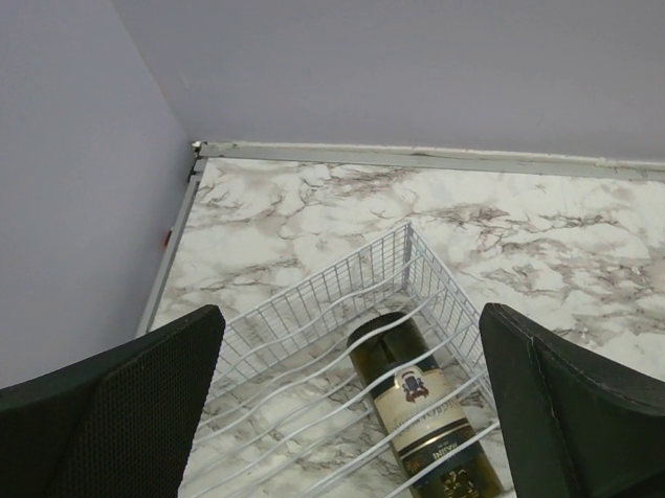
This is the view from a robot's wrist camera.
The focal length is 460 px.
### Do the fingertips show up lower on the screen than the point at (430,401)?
no

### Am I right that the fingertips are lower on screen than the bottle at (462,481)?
no

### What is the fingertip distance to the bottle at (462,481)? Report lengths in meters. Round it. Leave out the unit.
0.31

